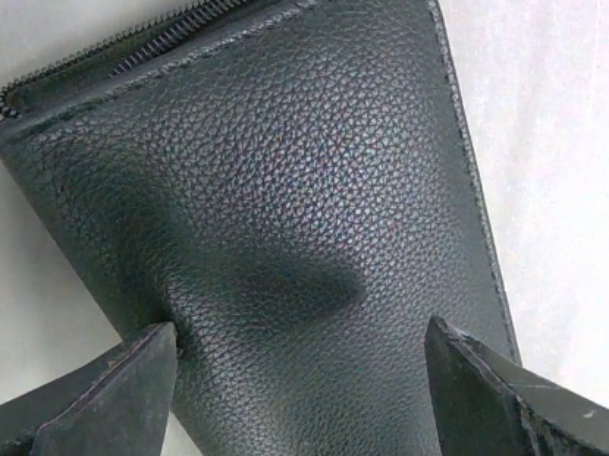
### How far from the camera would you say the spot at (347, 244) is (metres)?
0.156

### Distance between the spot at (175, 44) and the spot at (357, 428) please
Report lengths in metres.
0.120

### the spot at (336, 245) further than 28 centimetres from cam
No

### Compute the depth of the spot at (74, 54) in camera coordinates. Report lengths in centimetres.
13.5

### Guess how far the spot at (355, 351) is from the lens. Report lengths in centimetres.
16.6

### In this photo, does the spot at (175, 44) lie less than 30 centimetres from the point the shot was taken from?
Yes

